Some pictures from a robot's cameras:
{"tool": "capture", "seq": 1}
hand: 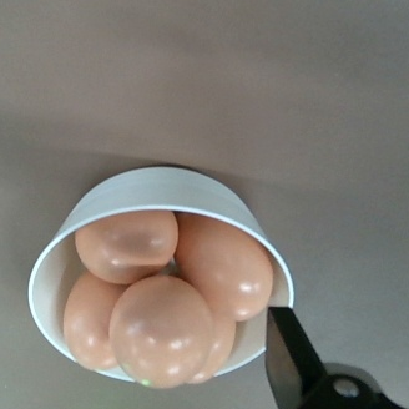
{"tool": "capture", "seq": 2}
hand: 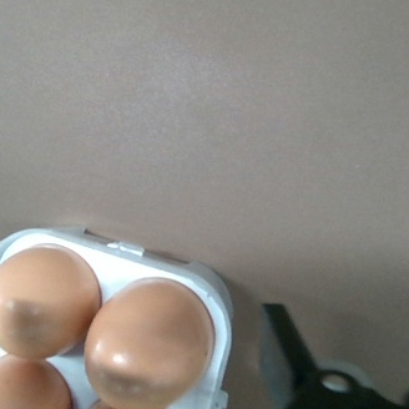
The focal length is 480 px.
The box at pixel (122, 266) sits 28 millimetres from the gripper's fingertips.
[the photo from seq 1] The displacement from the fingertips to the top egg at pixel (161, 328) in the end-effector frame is 11 millimetres right, 14 millimetres down and 17 millimetres forward.
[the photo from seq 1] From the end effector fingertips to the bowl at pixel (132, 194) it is 51 millimetres.
